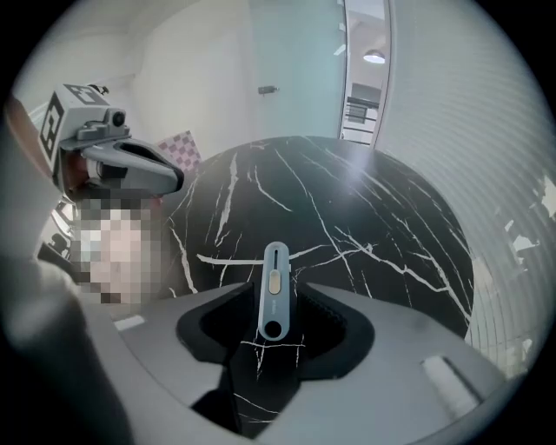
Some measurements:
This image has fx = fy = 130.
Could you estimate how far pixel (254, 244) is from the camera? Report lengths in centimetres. 18
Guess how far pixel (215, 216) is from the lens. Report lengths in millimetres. 227
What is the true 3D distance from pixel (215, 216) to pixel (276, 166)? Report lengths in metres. 0.21
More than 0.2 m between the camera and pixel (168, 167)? nope
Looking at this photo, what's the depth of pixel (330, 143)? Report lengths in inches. 18
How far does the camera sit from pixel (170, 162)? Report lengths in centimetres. 11
